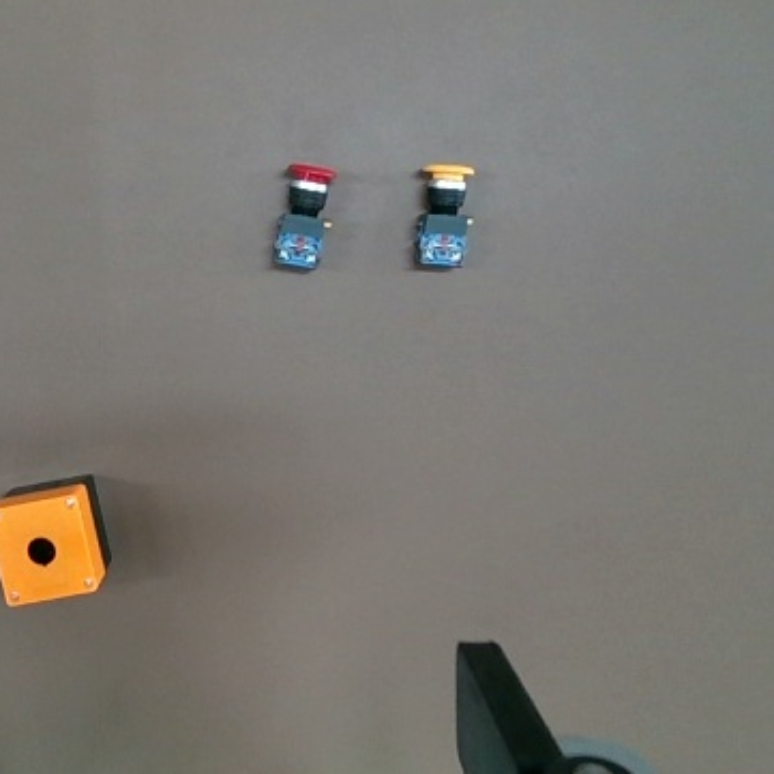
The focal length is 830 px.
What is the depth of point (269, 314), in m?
0.67
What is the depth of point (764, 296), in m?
0.67
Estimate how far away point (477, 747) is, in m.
0.14
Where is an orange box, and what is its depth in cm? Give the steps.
Position in the image: (50, 541)
Edge pixels: (36, 486), (62, 596)
Size in the image = sqrt((62 - 36)**2 + (596 - 486)**2) = 113 px
Real size ~ 8.7 cm
Distance from the camera = focal length * real size / size in the image = 830 * 8.7 / 113 = 63.9 cm
